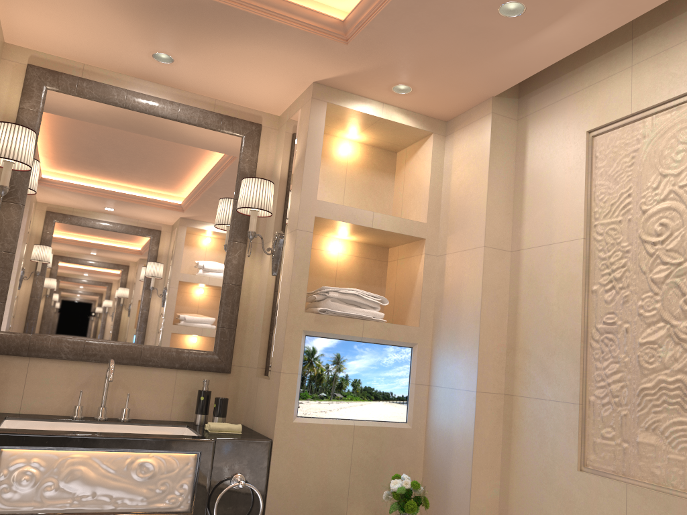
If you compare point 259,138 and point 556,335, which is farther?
point 259,138

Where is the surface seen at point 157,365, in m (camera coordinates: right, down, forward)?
(-0.88, 0.51, 2.81)

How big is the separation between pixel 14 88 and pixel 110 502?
6.15 ft

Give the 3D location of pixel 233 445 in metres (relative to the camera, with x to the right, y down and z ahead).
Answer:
(-0.45, 0.78, 2.46)

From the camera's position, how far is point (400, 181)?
3329 mm

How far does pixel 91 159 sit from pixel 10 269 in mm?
616

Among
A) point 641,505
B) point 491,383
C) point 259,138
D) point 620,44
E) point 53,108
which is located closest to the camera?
point 641,505

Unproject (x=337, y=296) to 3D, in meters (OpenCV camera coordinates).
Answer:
(-0.03, 0.18, 2.74)

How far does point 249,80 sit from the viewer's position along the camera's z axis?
2868 millimetres

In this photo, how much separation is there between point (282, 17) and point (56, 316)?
5.36 feet

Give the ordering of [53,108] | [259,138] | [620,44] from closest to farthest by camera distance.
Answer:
1. [620,44]
2. [53,108]
3. [259,138]

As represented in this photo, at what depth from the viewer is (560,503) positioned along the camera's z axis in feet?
7.35

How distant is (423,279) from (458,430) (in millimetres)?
739

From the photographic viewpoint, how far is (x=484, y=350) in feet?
8.52

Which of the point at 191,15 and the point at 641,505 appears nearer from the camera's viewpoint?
the point at 641,505

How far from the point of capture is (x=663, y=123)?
6.97ft

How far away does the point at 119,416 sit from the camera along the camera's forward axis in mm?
2745

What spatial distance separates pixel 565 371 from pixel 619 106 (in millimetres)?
1043

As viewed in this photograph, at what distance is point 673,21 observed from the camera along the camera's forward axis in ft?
6.98

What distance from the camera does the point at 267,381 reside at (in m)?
2.73

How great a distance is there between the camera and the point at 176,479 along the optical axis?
91.8 inches

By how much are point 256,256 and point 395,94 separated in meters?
1.08
